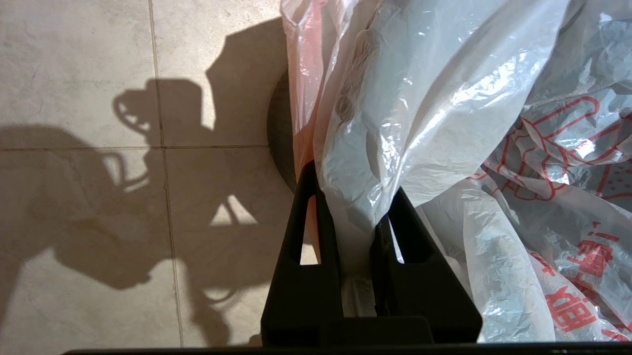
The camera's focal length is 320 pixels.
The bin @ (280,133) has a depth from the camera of 36.4 centimeters.
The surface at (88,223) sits 34.3 centimeters from the camera.
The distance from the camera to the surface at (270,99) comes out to 36.4 centimeters.
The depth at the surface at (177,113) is 34.1 centimeters.
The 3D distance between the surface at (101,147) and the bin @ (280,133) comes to 18.6 centimeters.
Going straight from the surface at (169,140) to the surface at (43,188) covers 13.1 centimeters.
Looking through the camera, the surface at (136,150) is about 33.9 centimeters away.
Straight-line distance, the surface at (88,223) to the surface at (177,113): 15.3 centimeters.
